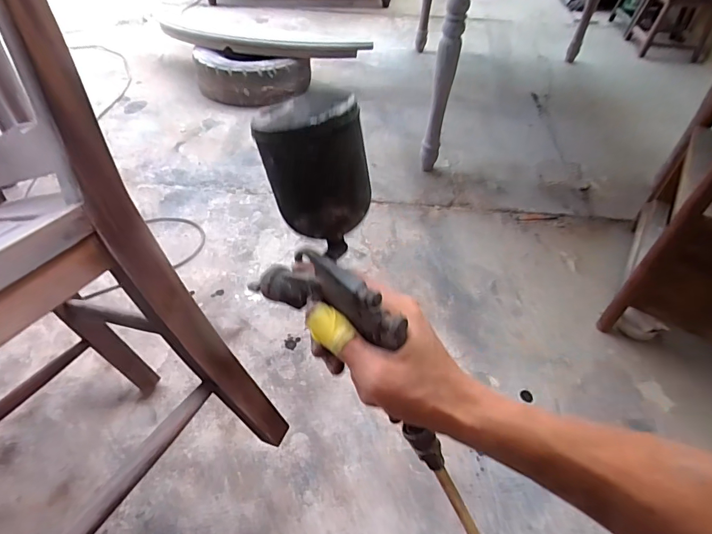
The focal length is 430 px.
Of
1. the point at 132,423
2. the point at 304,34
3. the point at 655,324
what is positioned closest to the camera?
the point at 132,423

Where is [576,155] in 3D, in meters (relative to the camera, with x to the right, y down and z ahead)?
(0.960, -0.489, 1.896)

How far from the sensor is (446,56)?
52.13 inches

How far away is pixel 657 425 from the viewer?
0.98m

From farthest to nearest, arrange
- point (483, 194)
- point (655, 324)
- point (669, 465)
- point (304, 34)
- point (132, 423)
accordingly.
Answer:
point (304, 34) > point (483, 194) > point (655, 324) > point (132, 423) > point (669, 465)

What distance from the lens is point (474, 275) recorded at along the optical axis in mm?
1271

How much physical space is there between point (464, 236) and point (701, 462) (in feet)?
3.78

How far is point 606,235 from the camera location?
4.857ft

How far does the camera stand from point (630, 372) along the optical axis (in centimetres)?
105.5

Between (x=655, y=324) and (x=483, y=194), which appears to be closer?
(x=655, y=324)

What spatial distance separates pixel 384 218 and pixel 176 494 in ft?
3.17

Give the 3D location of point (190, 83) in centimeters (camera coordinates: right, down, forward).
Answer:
(-79.2, -87.4, 200.3)

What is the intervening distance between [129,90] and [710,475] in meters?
2.29

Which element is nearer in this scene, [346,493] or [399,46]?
[346,493]

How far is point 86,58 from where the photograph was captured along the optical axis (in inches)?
81.76

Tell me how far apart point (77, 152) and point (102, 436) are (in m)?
0.67

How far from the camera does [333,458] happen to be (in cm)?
84.3

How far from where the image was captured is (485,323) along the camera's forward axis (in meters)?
1.14

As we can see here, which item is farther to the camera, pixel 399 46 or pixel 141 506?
pixel 399 46

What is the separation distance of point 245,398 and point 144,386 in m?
0.43

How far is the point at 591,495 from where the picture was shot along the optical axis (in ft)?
0.94

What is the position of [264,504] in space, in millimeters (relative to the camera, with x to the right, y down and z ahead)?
(-169, 437, 778)

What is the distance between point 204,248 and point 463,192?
93.3 cm
